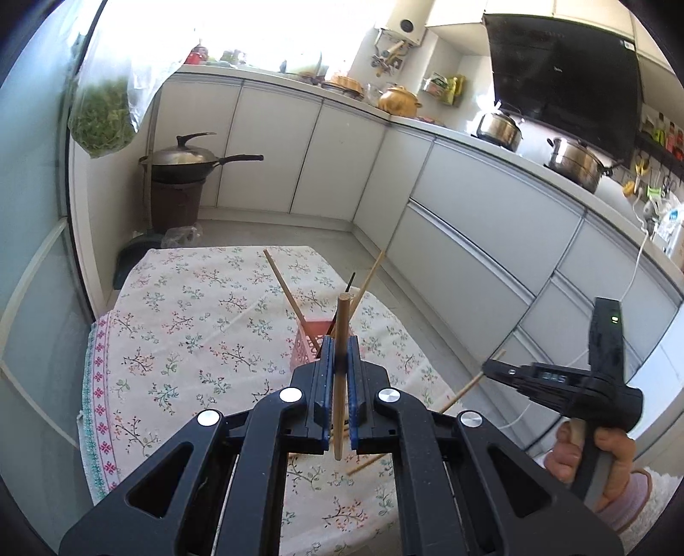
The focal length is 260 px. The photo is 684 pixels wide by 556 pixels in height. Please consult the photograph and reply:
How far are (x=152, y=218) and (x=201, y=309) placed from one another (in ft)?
2.503

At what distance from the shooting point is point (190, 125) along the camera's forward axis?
878 millimetres

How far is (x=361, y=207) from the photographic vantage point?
1508 mm

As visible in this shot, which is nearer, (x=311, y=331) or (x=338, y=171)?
(x=311, y=331)

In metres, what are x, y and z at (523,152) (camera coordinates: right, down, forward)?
(0.992, -0.693, 1.058)

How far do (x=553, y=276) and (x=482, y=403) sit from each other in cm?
50.9

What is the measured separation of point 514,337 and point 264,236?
3.888 feet

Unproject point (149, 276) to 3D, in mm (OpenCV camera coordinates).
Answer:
(-397, -8, 439)

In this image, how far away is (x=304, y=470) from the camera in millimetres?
270

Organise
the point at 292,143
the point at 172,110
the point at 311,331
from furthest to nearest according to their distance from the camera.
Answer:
the point at 292,143 > the point at 172,110 > the point at 311,331

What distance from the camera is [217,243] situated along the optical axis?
1099 millimetres

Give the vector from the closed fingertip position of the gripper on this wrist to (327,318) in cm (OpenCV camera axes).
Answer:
(-2.9, 4.4, 40.7)

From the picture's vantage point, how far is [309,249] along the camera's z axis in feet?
2.386

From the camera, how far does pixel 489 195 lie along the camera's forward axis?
2.617 ft

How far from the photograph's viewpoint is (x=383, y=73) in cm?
149.3

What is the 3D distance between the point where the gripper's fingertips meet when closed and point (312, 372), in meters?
0.037

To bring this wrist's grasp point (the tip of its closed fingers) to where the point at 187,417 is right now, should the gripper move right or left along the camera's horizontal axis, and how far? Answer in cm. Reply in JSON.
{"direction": "left", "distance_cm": 20.5}

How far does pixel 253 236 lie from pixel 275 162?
15.22 inches

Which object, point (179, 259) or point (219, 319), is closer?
point (219, 319)

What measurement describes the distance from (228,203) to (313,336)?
1107 millimetres

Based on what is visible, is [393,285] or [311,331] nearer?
[311,331]

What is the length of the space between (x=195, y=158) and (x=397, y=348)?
0.929 m

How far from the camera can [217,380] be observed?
0.337 m

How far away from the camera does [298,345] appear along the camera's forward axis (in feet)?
1.176

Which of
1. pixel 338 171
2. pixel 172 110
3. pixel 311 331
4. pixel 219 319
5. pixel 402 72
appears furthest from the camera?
pixel 402 72

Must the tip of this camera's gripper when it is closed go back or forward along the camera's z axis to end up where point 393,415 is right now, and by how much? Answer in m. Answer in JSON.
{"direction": "back", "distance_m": 0.060}

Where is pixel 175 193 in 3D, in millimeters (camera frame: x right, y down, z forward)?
(-632, -329, 816)
